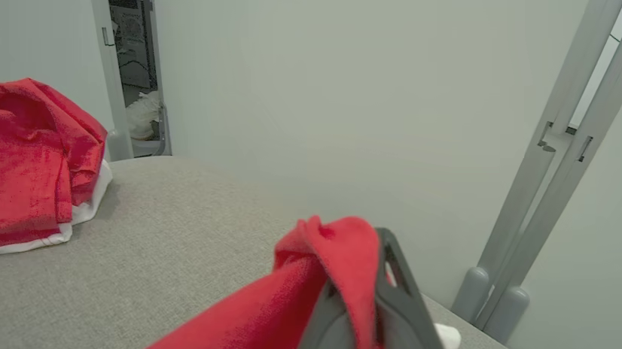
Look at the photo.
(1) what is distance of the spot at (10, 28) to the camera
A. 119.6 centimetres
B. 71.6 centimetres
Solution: B
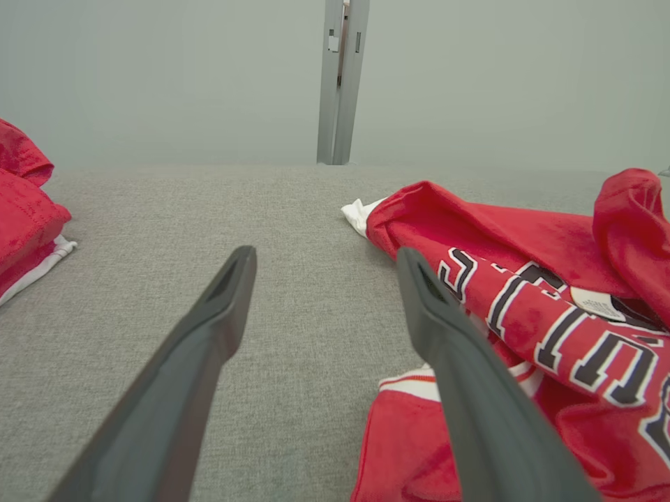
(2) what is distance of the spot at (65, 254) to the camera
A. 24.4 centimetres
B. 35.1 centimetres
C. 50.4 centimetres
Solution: A
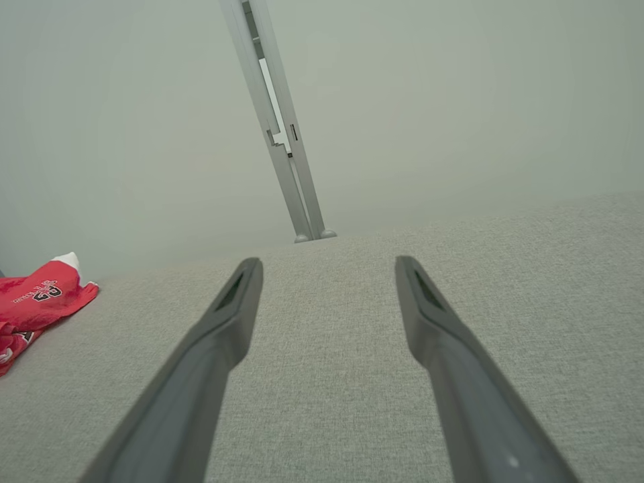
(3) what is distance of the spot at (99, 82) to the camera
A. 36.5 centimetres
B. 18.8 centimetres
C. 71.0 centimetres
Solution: C
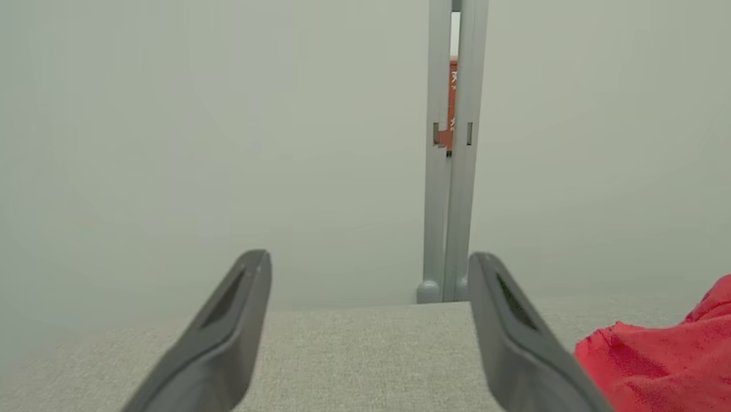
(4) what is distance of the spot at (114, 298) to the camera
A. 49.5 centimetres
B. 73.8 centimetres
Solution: B
